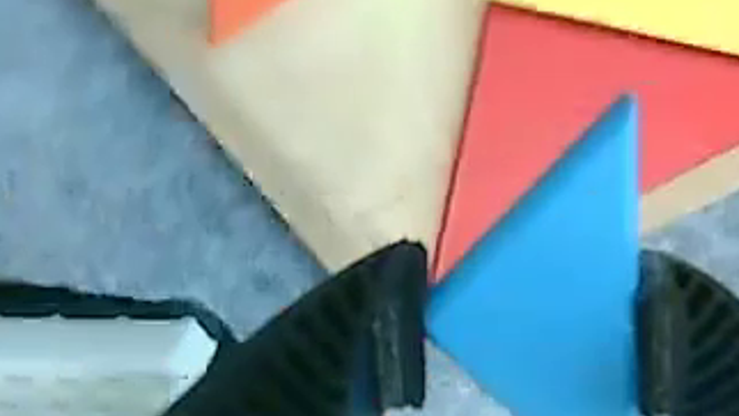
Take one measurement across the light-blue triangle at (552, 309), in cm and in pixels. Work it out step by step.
Actual span ≈ 2.4 cm
Edge pixels: (427, 310), (639, 309)
Span in pixels = √((639 − 427)² + (310 − 309)²) = 212 px
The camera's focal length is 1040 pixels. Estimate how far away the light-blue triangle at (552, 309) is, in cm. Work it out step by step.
Distance = focal length × actual span ÷ span in pixels = 1040 × 2.4 ÷ 212 = 11.8 cm
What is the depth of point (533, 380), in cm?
11.8
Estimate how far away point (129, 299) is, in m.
0.244
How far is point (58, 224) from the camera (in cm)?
23.4
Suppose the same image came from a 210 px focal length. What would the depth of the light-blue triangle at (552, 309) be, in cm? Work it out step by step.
Distance = focal length × actual span ÷ span in pixels = 210 × 2.4 ÷ 212 = 2.4 cm
